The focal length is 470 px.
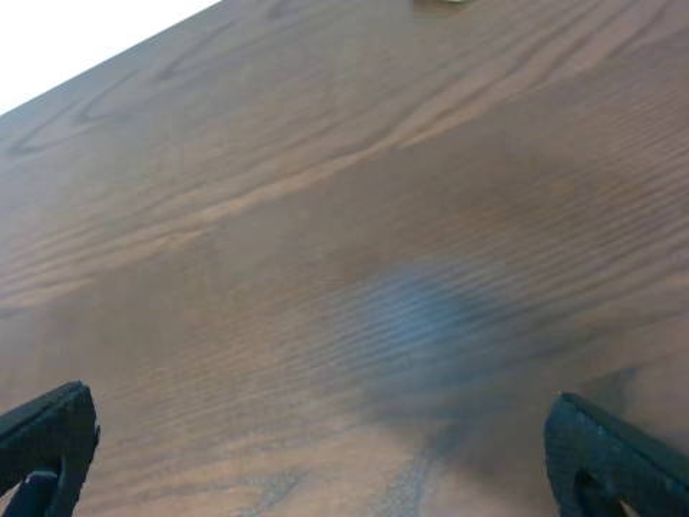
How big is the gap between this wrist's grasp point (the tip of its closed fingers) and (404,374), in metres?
0.15

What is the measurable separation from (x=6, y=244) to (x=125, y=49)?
10.99 inches

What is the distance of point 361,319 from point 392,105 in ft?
0.56

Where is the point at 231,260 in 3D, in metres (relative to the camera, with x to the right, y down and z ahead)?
(-0.076, 0.001, 0.310)

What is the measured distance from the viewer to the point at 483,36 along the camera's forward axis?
35.0 centimetres

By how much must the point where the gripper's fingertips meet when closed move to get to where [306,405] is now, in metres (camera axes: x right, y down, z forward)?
(-0.014, 0.042, 0.146)

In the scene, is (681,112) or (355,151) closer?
(681,112)

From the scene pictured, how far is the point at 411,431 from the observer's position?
21.9cm

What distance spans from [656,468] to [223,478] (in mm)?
212

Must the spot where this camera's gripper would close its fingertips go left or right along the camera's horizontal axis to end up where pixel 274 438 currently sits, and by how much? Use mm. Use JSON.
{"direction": "left", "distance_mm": 30}

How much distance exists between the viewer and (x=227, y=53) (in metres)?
0.46

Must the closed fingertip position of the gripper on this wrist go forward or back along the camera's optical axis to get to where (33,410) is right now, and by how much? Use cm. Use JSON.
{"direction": "back", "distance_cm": 2.0}

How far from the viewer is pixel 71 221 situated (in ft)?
1.29

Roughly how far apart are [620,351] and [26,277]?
0.42 metres

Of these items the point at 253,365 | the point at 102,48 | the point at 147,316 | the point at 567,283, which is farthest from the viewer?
the point at 102,48

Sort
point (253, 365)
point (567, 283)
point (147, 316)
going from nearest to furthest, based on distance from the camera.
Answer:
point (567, 283), point (253, 365), point (147, 316)

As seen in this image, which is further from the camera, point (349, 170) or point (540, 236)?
point (349, 170)

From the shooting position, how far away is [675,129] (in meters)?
0.26

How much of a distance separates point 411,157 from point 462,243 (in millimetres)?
77

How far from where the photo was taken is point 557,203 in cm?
25.9

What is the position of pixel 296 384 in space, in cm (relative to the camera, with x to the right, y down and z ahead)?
(-2.6, 6.7, 24.9)

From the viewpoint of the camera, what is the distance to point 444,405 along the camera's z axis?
0.22 m

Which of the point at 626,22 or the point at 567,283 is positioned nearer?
the point at 567,283

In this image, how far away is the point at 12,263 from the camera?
1.274ft

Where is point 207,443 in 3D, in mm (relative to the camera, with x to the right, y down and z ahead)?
(-74, 99, 246)

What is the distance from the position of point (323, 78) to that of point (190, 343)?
24.0 centimetres

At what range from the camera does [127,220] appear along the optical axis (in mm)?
369
